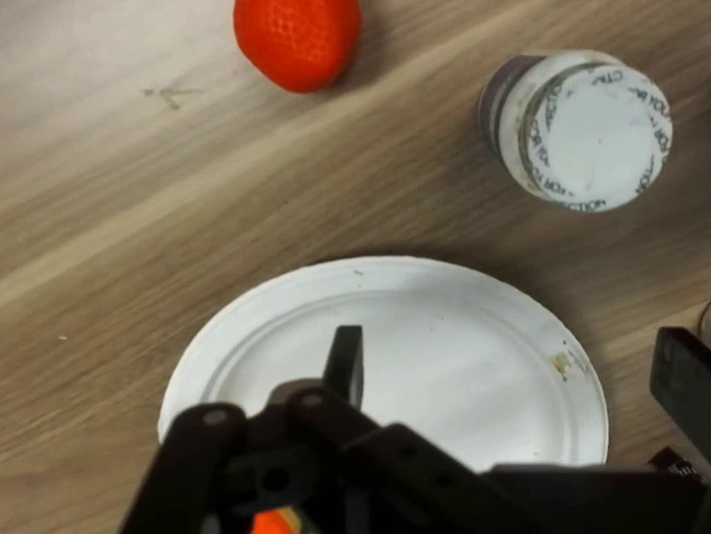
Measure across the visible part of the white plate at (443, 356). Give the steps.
Real size ≈ 18.6 cm
Edge pixels: (192, 340), (597, 378)
Apparent size = √((597 - 192)² + (378 - 340)²) = 407 px
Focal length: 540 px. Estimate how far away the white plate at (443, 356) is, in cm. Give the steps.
Depth = focal length · real size / apparent size = 540 · 18.6 / 407 = 24.7 cm
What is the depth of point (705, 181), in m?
0.237
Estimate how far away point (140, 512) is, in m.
0.084
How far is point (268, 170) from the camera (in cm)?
23.5
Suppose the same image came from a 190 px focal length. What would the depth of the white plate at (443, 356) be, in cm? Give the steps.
Depth = focal length · real size / apparent size = 190 · 18.6 / 407 = 8.7 cm
